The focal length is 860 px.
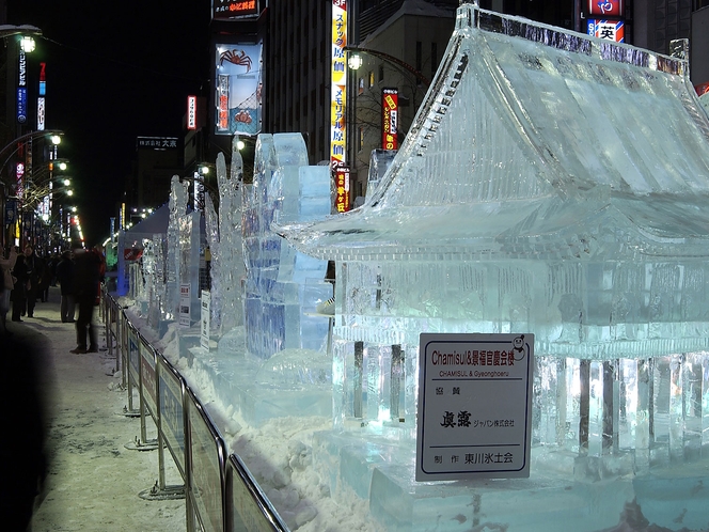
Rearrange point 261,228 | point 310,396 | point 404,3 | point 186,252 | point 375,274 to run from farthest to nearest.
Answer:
point 404,3, point 186,252, point 261,228, point 310,396, point 375,274

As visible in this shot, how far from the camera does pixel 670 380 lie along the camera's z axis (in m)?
4.99

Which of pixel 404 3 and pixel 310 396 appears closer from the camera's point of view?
pixel 310 396

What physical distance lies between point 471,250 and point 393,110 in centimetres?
2888

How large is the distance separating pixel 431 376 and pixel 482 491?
2.22 feet

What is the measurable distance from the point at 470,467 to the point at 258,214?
268 inches

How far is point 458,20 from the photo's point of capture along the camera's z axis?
5573mm

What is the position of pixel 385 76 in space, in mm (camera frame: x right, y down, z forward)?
(1595, -9607, 43351)

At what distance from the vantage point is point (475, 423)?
13.6 feet

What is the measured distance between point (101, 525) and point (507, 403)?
378 cm

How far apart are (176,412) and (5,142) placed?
172 ft

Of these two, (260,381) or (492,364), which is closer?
(492,364)

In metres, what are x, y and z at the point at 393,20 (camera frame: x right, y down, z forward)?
(1.92, -12.07, 42.13)

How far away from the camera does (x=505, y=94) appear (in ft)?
17.2

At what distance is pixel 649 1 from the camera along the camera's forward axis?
2205 cm

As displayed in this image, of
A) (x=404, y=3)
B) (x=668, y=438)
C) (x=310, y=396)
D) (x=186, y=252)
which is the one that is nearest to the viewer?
(x=668, y=438)

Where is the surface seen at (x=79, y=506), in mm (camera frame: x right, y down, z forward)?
(-2237, 1959, 6947)

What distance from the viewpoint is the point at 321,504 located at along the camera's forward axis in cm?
521

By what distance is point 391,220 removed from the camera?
19.5 ft

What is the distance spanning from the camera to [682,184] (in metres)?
5.55

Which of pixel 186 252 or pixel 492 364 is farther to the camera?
pixel 186 252

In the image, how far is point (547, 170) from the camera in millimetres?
4896

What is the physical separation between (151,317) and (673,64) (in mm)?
14086
